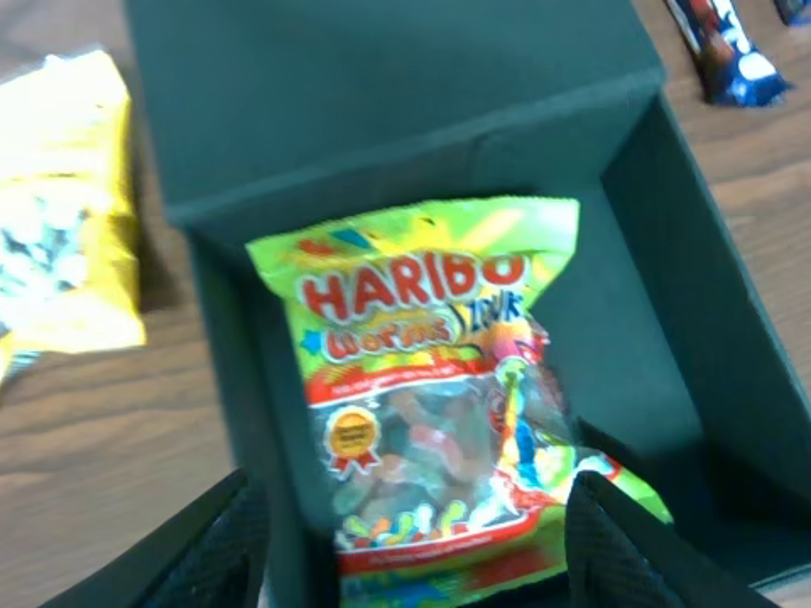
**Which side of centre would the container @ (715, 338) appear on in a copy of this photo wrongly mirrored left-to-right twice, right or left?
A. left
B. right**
B.

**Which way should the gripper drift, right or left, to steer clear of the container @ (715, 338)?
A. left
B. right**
A.

